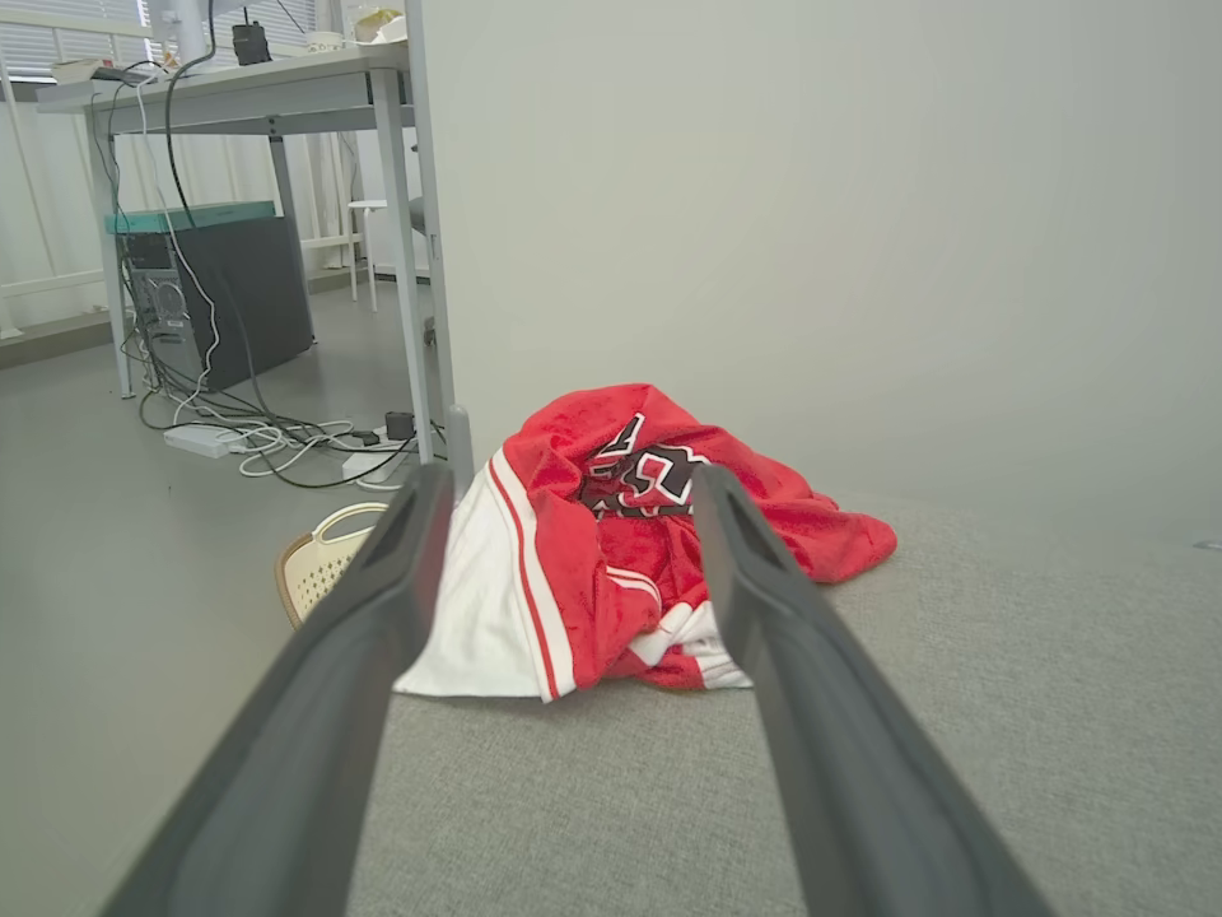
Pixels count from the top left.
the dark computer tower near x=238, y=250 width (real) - 48.6cm
